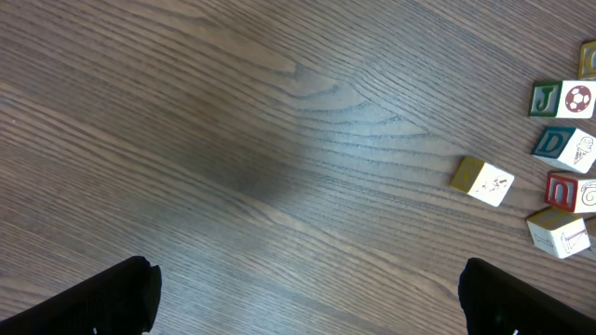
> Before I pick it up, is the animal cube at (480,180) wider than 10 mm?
Yes.
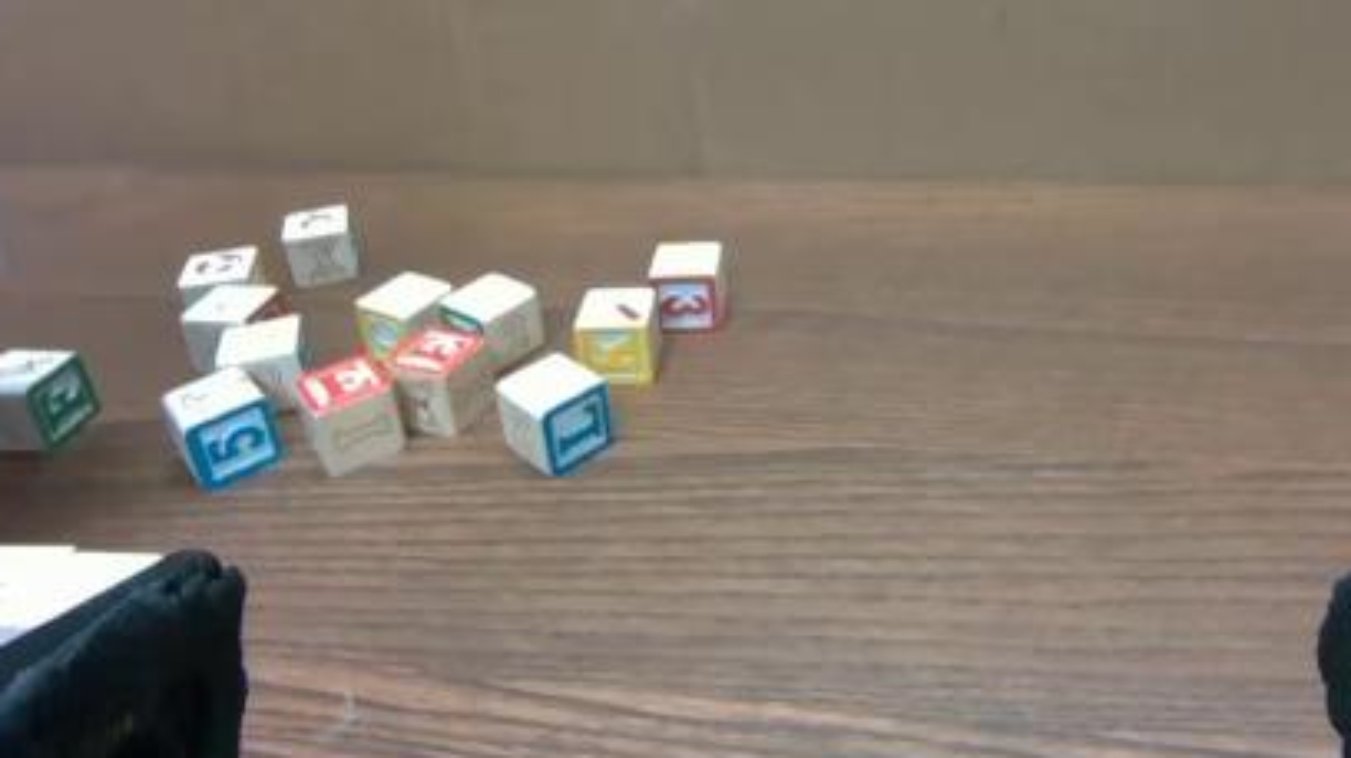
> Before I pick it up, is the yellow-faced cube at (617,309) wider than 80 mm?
No.
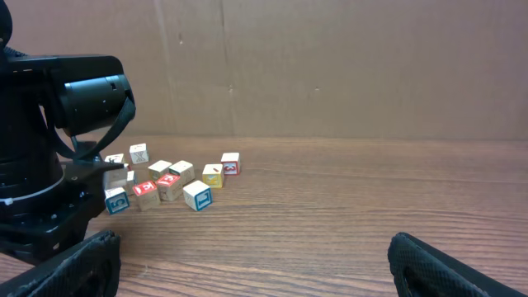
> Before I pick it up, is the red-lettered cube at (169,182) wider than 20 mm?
Yes.
